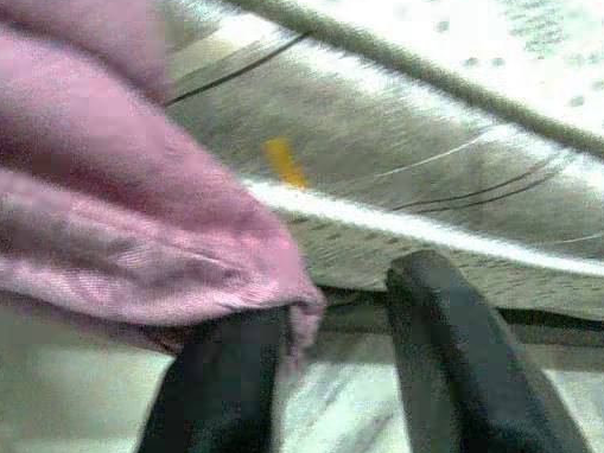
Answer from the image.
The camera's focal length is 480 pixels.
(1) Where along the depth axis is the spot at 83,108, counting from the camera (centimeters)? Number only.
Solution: 6.8
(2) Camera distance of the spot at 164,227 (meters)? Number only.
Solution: 0.073
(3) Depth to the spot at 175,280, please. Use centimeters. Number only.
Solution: 7.0
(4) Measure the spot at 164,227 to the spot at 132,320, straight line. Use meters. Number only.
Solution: 0.015
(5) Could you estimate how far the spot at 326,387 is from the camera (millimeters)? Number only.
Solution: 597
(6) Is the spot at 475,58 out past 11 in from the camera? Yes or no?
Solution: No.
